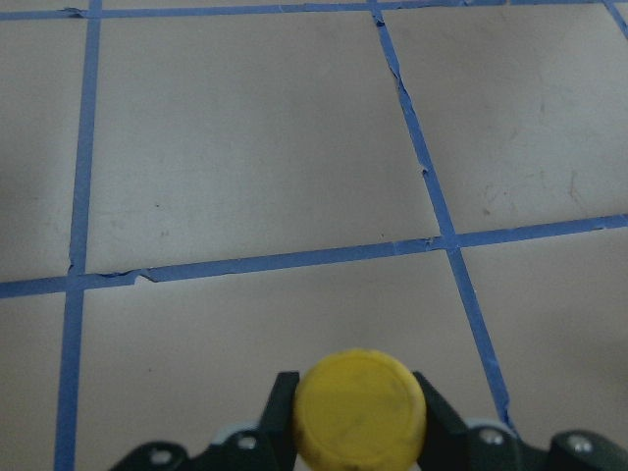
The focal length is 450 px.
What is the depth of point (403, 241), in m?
0.308
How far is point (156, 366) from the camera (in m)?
0.259
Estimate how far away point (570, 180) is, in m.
0.344
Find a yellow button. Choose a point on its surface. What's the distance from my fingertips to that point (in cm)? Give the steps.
Where the fingertips would meet: at (350, 403), depth ≈ 16.0 cm
Yellow button: at (360, 419), depth ≈ 12.9 cm
Forward = object depth - fingertip depth = 12.9 - 16.0 = -3.1 cm
Right of the fingertips ≈ 0.1 cm
Down from the fingertips ≈ -0.7 cm
Distance = √(forward² + right² + down²) = √((-3.1)² + 0.1² + (-0.7)²) = 3.2 cm
